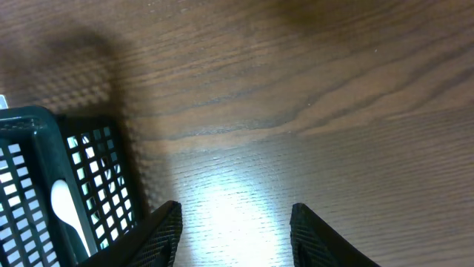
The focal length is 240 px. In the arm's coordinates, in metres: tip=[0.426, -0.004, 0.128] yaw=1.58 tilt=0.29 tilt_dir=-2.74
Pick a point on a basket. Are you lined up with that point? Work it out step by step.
Basket: at (56, 148)
Going straight down, the gripper lands at: (252, 146)
Gap right in the image ~ -0.126 m
Gap up in the image ~ 0.013 m
Image right, in the arm's axes = (cos(yaw), sin(yaw)) = (cos(1.58), sin(1.58)) = (-0.009, 1.000)
Image up, in the arm's axes = (-sin(yaw), cos(yaw)) = (-1.000, -0.009)
Move = gap right * image right + gap up * image up = -0.126 * (-0.009, 1.000) + 0.013 * (-1.000, -0.009) = (-0.012, -0.126) m
Goal = tip + move = (0.426, -0.004) + (-0.012, -0.126) = (0.414, -0.130) m
Length of the move = sqrt((-0.012)**2 + (-0.126)**2) = 0.127 m
Lined up (within 0.02 m)? 0.127 >= 0.02, so no
